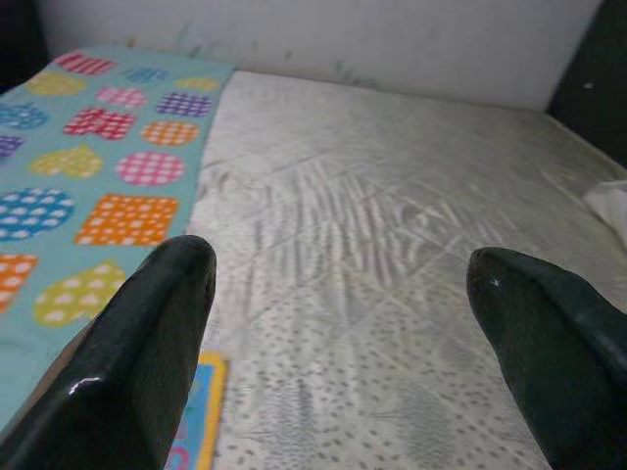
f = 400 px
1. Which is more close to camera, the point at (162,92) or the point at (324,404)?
the point at (324,404)
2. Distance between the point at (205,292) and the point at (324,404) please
Best guess: 15.5 inches.
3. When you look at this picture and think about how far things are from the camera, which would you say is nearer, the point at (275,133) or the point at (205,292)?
The point at (205,292), by the look of it.
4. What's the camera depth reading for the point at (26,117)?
Roughly 32.8 inches.
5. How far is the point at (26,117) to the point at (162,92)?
Looks like 12.7 inches.
